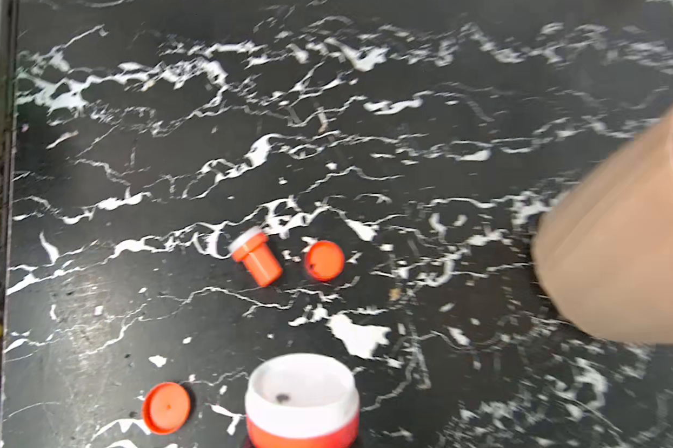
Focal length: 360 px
Judging by eye, the small red cap at column 166, row 406 is 217 mm from the camera.
The span of the small red cap at column 166, row 406 from edge to edge is 28 mm.
